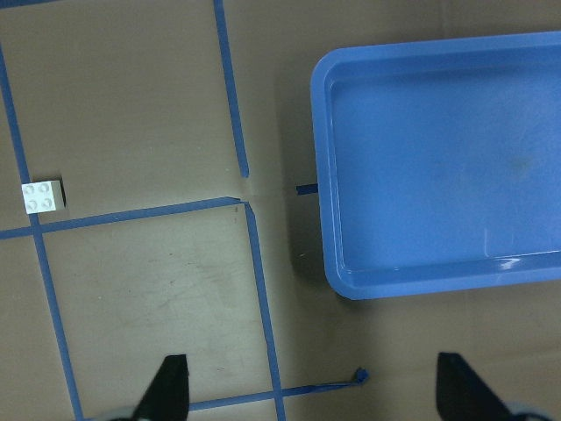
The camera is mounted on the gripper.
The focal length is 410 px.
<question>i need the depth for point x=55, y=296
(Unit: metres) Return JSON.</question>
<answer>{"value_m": 0.471}</answer>
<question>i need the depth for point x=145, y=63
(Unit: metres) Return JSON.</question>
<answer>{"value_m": 0.443}</answer>
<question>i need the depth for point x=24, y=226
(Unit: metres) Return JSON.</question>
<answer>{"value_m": 0.460}</answer>
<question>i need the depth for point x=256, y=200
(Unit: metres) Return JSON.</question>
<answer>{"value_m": 0.464}</answer>
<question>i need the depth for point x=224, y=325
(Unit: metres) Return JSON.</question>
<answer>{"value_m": 0.482}</answer>
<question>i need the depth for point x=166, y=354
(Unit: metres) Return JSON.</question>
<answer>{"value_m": 0.484}</answer>
